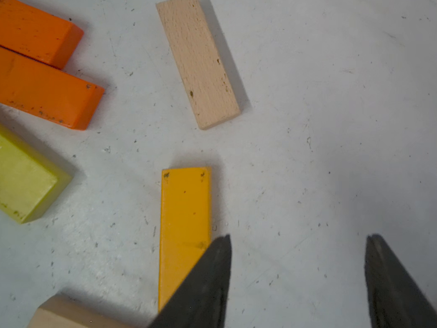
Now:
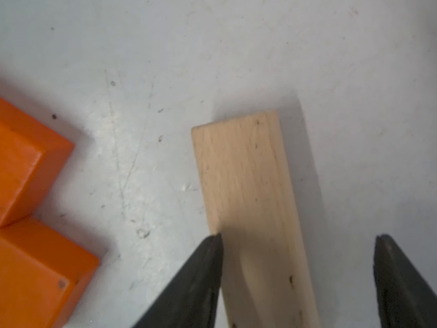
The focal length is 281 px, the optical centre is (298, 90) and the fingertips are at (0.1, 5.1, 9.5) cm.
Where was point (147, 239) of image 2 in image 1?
[132, 76]
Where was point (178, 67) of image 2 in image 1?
out of view
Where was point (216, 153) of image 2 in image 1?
[172, 12]
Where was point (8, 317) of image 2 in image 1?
[57, 108]
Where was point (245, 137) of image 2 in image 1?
[187, 2]
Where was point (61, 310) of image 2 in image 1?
[88, 103]
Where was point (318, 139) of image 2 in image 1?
[221, 15]
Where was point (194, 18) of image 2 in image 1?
out of view
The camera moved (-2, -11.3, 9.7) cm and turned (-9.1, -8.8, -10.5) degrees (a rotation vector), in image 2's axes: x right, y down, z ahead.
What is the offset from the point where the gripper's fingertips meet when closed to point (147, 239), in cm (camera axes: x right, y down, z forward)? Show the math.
Match in image 1: (132, 76)
Lens distortion: small
Without the rotation = (132, 76) rotated by (9.1, 8.8, 10.5) degrees = (191, 8)
Shift in y = 8 - 239 = -231 px
Pixels from centre = 8 - 90 = -82 px
Depth = (focal length × move down - pixels from centre × move ahead) / shift = (281 × (-11.3) - (-82) × 9.7) / (-231) = (-3175.3 - (-795.4)) / (-231) = -2379.9 / (-231) = 10.3 cm
Right of the camera ≈ -5.5 cm
Down from the camera ≈ 5.1 cm
From the fingertips = (right, down, depth) - fingertips = (-5.5, 5.1, 10.3) - (0.1, 5.1, 9.5) = (-5.6, 0.0, 0.8) cm
Between the fingers? no
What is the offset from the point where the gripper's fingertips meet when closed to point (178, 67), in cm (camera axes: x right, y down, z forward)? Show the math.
Match in image 1: out of view, so can't triangulate
Depth by eye ≈ 10.9 cm
Right of the camera = (x - centre x) × depth / focal length = (178 - 298) × 10.9 / 281 = -4.7 cm
Down from the camera = (y - centre y) × depth / focal length = (67 - 90) × 10.9 / 281 = -0.9 cm
From the fingertips = (right, down, depth) - fingertips = (-4.7, -0.9, 10.9) - (0.1, 5.1, 9.5) = (-4.8, -6.0, 1.4) cm
Between the fingers? no
